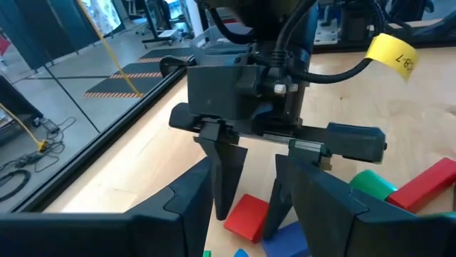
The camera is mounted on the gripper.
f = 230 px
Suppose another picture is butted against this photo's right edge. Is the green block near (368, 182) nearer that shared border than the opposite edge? Yes
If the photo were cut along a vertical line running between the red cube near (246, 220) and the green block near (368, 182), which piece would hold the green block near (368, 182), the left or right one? Right
